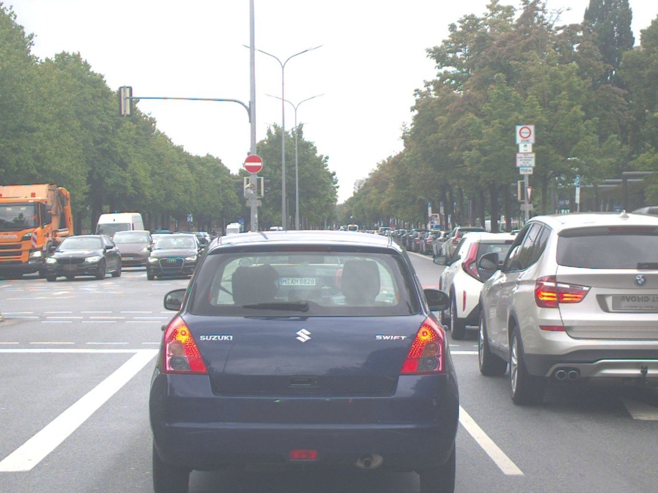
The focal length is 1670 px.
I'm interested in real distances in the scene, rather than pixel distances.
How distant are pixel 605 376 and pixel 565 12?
204ft

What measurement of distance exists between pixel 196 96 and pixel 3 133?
20944 millimetres

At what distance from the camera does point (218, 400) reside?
8604mm

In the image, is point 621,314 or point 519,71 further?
point 519,71

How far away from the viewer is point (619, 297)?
531 inches

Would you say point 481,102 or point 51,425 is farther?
point 481,102

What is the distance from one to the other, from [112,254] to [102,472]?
143 ft

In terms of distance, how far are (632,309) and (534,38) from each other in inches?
2442

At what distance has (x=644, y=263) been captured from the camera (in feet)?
44.1

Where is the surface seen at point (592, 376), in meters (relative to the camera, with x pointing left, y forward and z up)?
(-2.14, 13.63, -1.05)

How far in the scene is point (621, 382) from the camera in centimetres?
1345

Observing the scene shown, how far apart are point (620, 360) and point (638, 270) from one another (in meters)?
0.76

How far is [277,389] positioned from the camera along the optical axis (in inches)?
334

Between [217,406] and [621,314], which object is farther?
[621,314]

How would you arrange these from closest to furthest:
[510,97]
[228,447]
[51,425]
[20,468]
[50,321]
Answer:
1. [228,447]
2. [20,468]
3. [51,425]
4. [50,321]
5. [510,97]

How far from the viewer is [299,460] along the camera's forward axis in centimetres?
845

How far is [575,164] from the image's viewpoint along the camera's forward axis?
65.3 m

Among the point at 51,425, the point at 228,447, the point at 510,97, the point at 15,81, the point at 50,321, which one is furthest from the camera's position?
the point at 15,81

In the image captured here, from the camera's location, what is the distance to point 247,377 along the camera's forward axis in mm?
8567

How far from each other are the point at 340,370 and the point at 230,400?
1.94 ft

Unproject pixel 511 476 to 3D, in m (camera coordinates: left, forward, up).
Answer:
(-1.11, 10.20, -1.39)

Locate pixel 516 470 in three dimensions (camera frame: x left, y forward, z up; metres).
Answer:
(-1.19, 10.62, -1.41)

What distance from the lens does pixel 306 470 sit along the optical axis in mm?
8510
